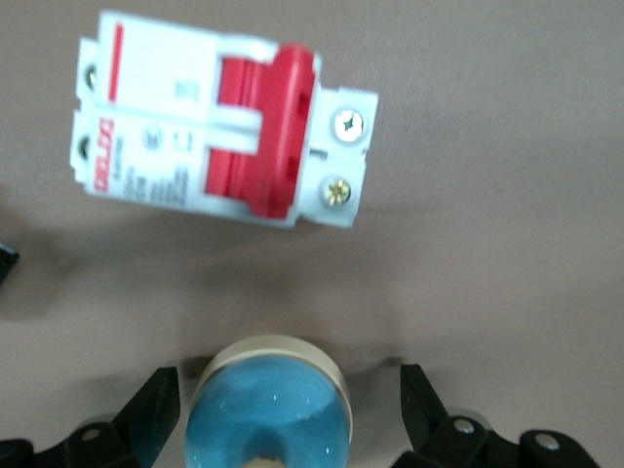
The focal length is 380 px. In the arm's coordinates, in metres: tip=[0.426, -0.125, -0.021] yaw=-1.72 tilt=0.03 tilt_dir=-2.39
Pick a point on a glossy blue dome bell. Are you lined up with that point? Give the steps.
Glossy blue dome bell: at (269, 414)
Where the gripper would land: (289, 372)
Gap right in the picture ≈ -0.004 m
Gap up in the picture ≈ 0.009 m, after correcting for the viewing angle (in raw pixels, the point is below the landing spot)
Picture right, in the arm's axes = (cos(yaw), sin(yaw)) = (cos(-1.72), sin(-1.72)) = (-0.149, -0.989)
Picture up, in the arm's axes = (-sin(yaw), cos(yaw)) = (0.989, -0.149)
Move = gap right · picture right + gap up · picture up = -0.004 · (-0.149, -0.989) + 0.009 · (0.989, -0.149) = (0.009, 0.003) m
Goal = tip + move = (0.426, -0.125) + (0.009, 0.003) = (0.435, -0.122) m
Length of the move = √(0.009² + 0.003²) = 0.009 m
Lined up (within 0.02 m)? 0.009 < 0.02, so yes
